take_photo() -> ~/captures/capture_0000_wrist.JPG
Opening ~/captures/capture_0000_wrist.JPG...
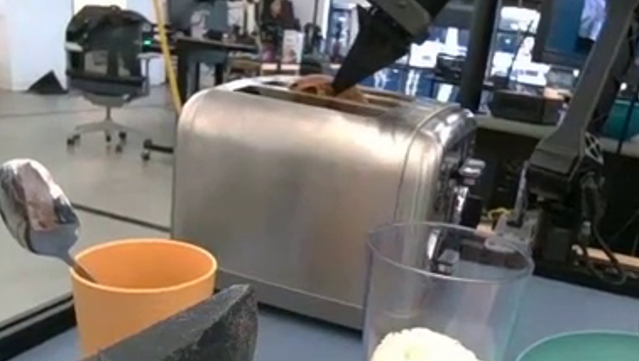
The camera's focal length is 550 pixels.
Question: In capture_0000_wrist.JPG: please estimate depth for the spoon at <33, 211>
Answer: I'd say 284 mm.

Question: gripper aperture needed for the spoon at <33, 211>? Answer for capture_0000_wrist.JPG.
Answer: Somewhere near 34 mm.

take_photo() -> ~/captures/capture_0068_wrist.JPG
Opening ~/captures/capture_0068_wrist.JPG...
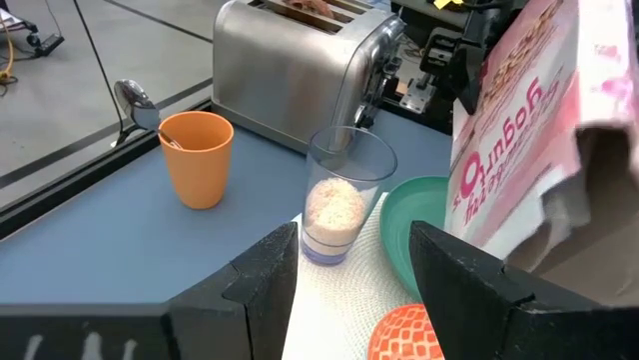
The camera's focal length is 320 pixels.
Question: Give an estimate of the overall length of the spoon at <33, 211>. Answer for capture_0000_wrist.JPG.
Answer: I'd say 69 mm.

